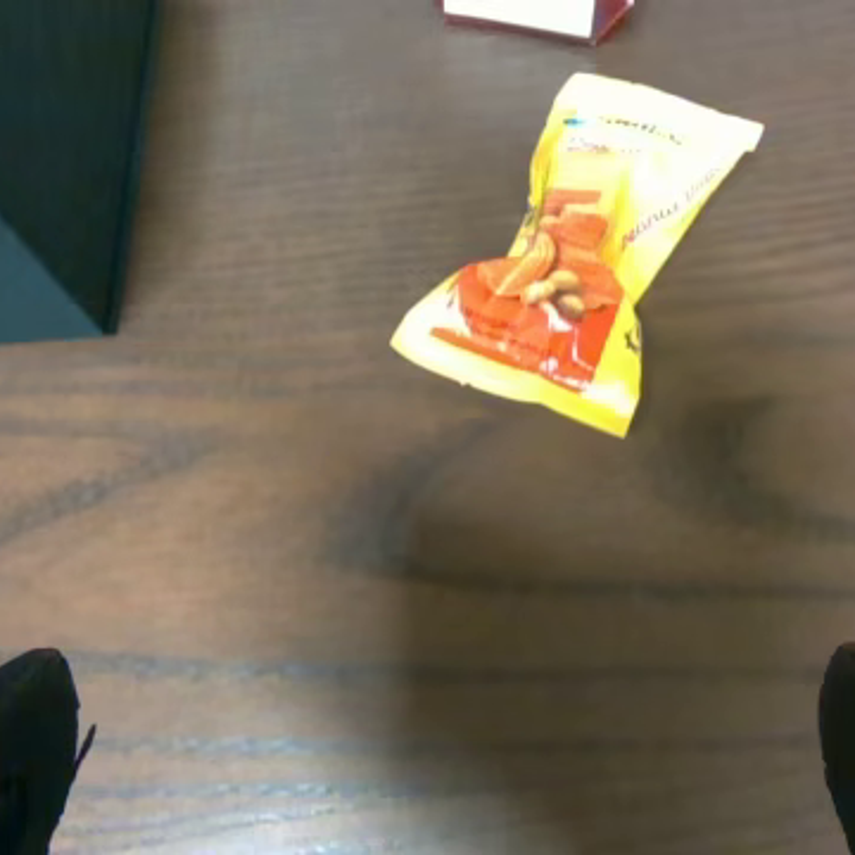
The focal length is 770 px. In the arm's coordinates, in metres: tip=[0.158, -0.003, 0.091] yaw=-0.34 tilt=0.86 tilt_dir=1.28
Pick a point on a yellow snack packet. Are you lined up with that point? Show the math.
Yellow snack packet: pixel (521, 328)
Where the gripper would land if it went straight down: (458, 740)
Error right in the picture ≈ 0.017 m
Error up in the picture ≈ 0.096 m
Picture right, in the arm's axes = (cos(yaw), sin(yaw)) = (cos(-0.34), sin(-0.34)) = (0.943, -0.333)
Picture up, in the arm's axes = (-sin(yaw), cos(yaw)) = (0.333, 0.943)
Move = error right * picture right + error up * picture up = 0.017 * (0.943, -0.333) + 0.096 * (0.333, 0.943) = (0.048, 0.085) m
Goal = tip + move = (0.158, -0.003) + (0.048, 0.085) = (0.206, 0.082) m
Length of the move = sqrt(0.048^2 + 0.085^2) = 0.098 m
Lined up (within 0.02 m)? 0.098 >= 0.02, so no
